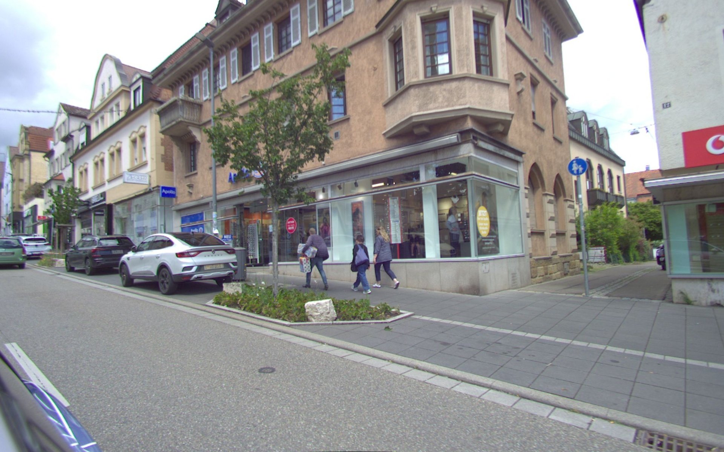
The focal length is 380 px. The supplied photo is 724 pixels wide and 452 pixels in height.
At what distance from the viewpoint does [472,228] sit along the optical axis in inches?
398

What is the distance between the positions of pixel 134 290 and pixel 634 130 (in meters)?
26.0

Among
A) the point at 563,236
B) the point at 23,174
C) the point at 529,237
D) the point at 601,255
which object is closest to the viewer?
the point at 529,237

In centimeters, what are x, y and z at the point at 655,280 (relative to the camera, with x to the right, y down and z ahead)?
(987, 178, 1242)

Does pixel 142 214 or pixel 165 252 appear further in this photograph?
pixel 142 214

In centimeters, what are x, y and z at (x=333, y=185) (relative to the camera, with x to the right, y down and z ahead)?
(-72, -123, 1206)

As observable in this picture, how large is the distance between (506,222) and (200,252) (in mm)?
8835

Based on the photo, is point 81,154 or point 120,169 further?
point 81,154

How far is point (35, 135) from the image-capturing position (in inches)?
1956

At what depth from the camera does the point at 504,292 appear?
31.1ft

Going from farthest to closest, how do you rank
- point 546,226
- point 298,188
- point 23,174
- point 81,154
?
1. point 23,174
2. point 81,154
3. point 546,226
4. point 298,188

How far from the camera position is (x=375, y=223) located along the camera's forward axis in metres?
11.8

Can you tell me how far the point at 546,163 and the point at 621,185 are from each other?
2844cm

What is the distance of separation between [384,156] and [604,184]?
29102mm

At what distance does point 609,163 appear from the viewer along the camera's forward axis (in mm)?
32959

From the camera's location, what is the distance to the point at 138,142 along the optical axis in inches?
909

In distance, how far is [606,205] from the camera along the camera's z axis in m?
25.1

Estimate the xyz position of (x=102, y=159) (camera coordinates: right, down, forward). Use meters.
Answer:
(-18.68, -4.68, 27.61)

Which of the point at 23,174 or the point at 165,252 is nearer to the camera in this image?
the point at 165,252

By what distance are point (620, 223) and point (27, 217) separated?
59.7m

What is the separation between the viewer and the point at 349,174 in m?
11.6

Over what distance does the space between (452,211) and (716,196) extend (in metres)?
5.45

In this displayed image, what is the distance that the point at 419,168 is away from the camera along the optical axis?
10.5 metres
